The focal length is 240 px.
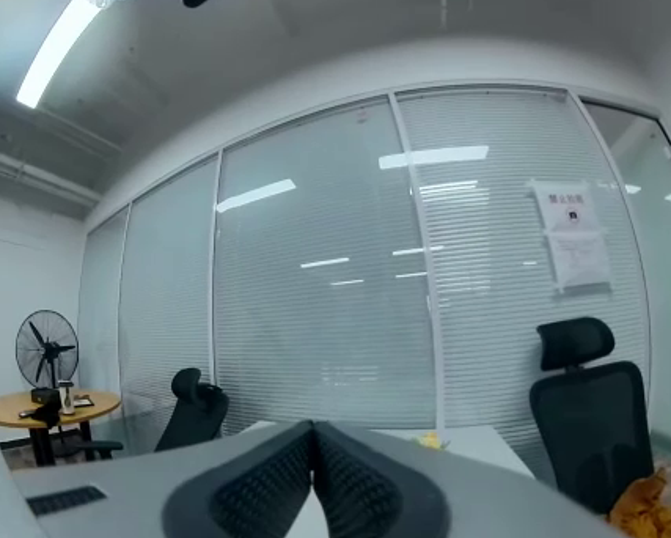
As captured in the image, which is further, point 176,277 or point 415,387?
point 176,277

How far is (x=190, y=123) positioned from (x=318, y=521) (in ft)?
8.377

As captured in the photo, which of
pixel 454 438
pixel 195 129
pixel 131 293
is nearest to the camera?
pixel 454 438

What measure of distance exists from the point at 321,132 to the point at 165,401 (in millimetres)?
1859

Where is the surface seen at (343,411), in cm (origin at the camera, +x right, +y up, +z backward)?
(4.0, -58.7, -87.8)

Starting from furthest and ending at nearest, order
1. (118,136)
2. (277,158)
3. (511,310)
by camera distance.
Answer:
(118,136) → (277,158) → (511,310)

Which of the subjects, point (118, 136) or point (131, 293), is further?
point (118, 136)

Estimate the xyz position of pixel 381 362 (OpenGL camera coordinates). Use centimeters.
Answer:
(18.6, -36.8, -89.1)

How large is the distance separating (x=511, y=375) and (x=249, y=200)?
1489mm

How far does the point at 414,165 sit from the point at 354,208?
34.4 centimetres

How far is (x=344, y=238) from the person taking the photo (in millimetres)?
1059

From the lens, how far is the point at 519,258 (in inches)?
33.47

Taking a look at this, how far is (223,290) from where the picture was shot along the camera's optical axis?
1173 millimetres

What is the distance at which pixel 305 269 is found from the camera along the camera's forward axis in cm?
107.1

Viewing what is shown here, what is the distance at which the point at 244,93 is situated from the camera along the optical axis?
5.190 feet

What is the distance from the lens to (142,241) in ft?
4.952

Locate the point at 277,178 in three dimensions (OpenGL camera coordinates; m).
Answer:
(-0.307, 0.496, -1.247)

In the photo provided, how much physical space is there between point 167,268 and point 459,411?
70.04 inches

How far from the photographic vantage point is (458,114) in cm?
107.9

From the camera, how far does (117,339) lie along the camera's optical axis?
1.388 m

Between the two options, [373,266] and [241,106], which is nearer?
[373,266]

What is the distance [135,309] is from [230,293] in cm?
93.3

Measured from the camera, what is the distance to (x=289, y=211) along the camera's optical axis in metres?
1.171
